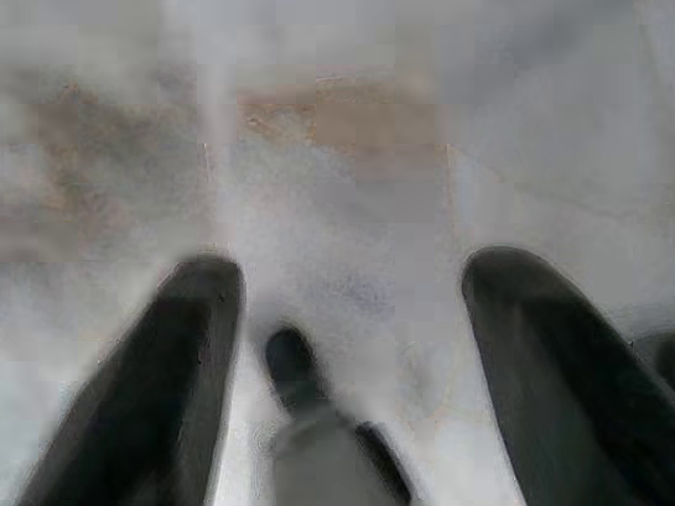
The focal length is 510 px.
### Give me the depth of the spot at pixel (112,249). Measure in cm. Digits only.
62.6

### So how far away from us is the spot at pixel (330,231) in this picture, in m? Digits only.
0.647

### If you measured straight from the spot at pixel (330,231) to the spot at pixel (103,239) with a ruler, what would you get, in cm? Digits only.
28.8

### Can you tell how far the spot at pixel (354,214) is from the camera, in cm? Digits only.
65.0

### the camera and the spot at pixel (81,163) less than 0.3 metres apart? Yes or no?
No

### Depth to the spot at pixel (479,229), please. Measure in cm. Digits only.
66.3

